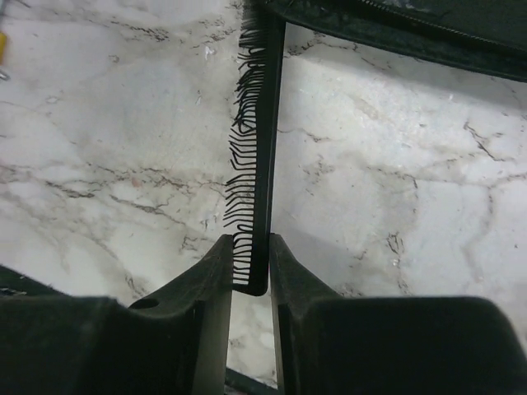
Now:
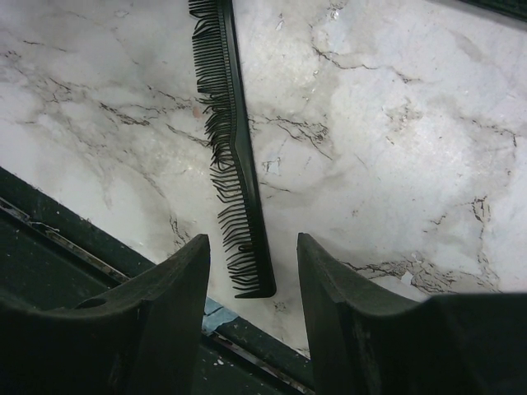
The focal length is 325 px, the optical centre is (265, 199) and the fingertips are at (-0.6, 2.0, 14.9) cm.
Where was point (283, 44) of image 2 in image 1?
[204, 117]
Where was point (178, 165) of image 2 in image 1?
[126, 230]
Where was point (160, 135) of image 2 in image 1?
[106, 205]
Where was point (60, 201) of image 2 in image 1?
[21, 271]
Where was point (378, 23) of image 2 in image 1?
[286, 92]
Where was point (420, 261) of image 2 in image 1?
[350, 291]
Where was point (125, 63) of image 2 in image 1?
[63, 144]
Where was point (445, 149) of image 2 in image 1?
[357, 195]
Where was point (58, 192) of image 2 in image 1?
[17, 263]
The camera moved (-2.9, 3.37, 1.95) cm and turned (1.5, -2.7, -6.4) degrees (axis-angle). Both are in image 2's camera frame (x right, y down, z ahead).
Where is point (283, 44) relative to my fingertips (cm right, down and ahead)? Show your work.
In image 1: (204, 117)
Lens distortion: small
Without the rotation = (204, 117) rotated by (-1.5, 2.7, 6.4) degrees = (229, 121)
Parallax in y = 121 - 44 = 77 px
Pixels from centre = 121 - 199 = -78 px
Depth = (focal length * move down - pixels from centre * move ahead) / parallax = (325 * 3.37 - (-78) * 1.95) / 77 = (1095.25 - (-152.1)) / 77 = 1247.35 / 77 = 16.2 cm
Right of the camera = (x - centre x) * depth / focal length = (283 - 265) * 16.2 / 325 = 0.9 cm
Down from the camera = (y - centre y) * depth / focal length = (44 - 199) * 16.2 / 325 = -7.7 cm
From the fingertips = (right, down, depth) - fingertips = (0.9, -7.7, 16.2) - (-0.6, 2.0, 14.9) = (1.5, -9.7, 1.3) cm
Would closing now pinch that exact spot? no
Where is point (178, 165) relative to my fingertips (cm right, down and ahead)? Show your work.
In image 1: (126, 230)
Lens distortion: small
Without the rotation = (126, 230) rotated by (-1.5, 2.7, 6.4) degrees = (140, 223)
Parallax in y = 223 - 165 = 58 px
Pixels from centre = 223 - 199 = 24 px
Depth = (focal length * move down - pixels from centre * move ahead) / parallax = (325 * 3.37 - 24 * 1.95) / 58 = (1095.25 - 46.8) / 58 = 1048.45 / 58 = 18.1 cm
Right of the camera = (x - centre x) * depth / focal length = (178 - 265) * 18.1 / 325 = -4.8 cm
Down from the camera = (y - centre y) * depth / focal length = (165 - 199) * 18.1 / 325 = -1.9 cm
From the fingertips = (right, down, depth) - fingertips = (-4.8, -1.9, 18.1) - (-0.6, 2.0, 14.9) = (-4.2, -3.9, 3.2) cm
Would closing now pinch that exact spot? no
